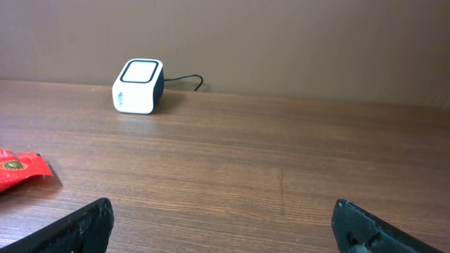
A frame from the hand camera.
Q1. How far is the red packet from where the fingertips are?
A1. The gap between the jaw tips and the red packet is about 34.4 cm.

